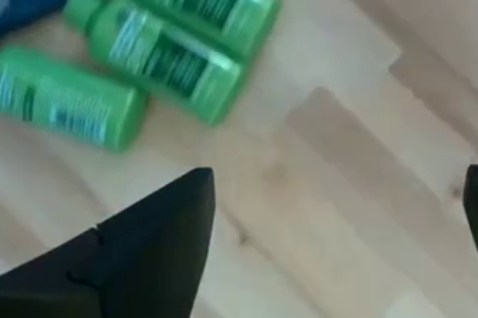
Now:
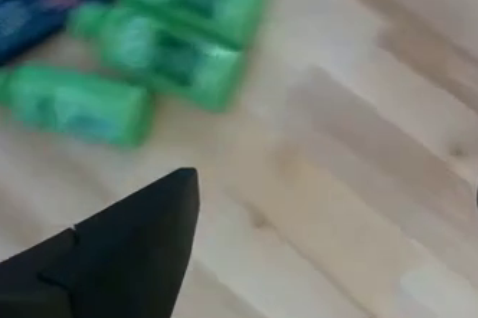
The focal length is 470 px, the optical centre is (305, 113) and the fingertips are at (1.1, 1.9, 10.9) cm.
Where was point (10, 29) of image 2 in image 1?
out of view
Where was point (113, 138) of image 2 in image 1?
[98, 141]
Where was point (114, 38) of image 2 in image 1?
[109, 32]
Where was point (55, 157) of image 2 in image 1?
[36, 154]
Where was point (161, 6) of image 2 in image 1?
[164, 5]
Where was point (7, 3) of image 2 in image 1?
out of view
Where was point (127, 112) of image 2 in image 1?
[116, 114]
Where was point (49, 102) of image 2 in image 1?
[34, 94]
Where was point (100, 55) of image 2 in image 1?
[91, 49]
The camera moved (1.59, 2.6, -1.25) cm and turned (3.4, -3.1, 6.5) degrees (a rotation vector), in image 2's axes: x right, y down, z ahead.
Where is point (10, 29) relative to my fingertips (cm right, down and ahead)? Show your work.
Match in image 1: out of view, so can't triangulate
Estimated depth ≈ 26.8 cm
Right of the camera ≈ -17.0 cm
Down from the camera ≈ -4.9 cm
From the fingertips = (right, down, depth) − fingertips = (-17.0, -4.9, 26.8) − (1.1, 1.9, 10.9) = (-18.1, -6.8, 15.9) cm
Between the fingers? no
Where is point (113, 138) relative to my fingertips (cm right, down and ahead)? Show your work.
Match in image 1: (98, 141)
Lens distortion: small
Without the rotation = (98, 141) rotated by (-3.4, 3.1, -6.5) degrees = (132, 190)
Disparity in y = 190 − 138 = 52 px
Pixels from centre = 190 − 113 = 77 px
Depth = (focal length × move down − pixels from centre × move ahead) ÷ disparity = (470 × 2.6 − 77 × (-1.25)) ÷ 52 = (1222 − (-96.25)) ÷ 52 = 1318.25 ÷ 52 = 25.4 cm
Right of the camera = (x − centre x) × depth ÷ focal length = (113 − 305) × 25.4 ÷ 470 = -10.4 cm
Down from the camera = (y − centre y) × depth ÷ focal length = (138 − 113) × 25.4 ÷ 470 = 1.4 cm
From the fingertips = (right, down, depth) − fingertips = (-10.4, 1.4, 25.4) − (1.1, 1.9, 10.9) = (-11.5, -0.5, 14.5) cm
Between the fingers? no
